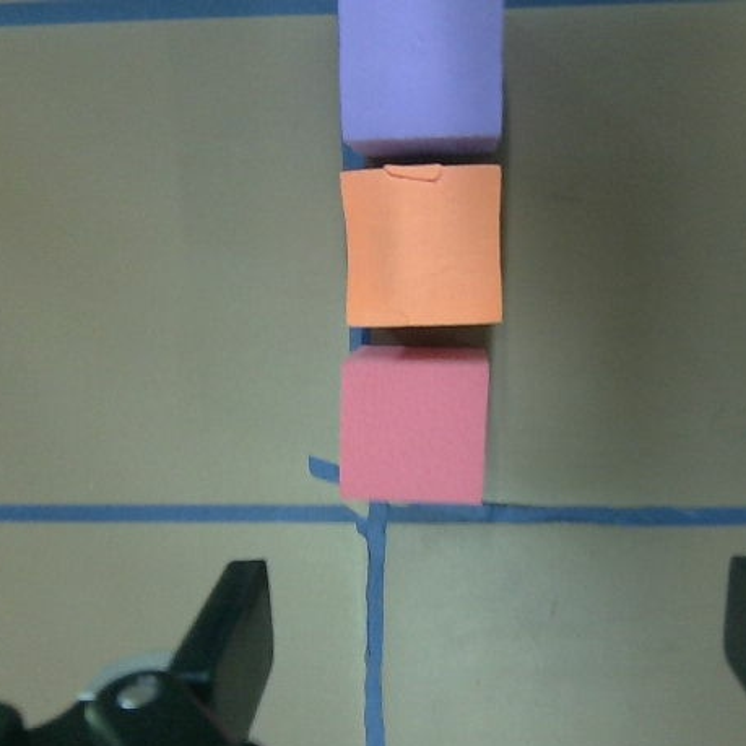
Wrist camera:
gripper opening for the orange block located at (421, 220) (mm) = 60
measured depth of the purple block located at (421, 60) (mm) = 276
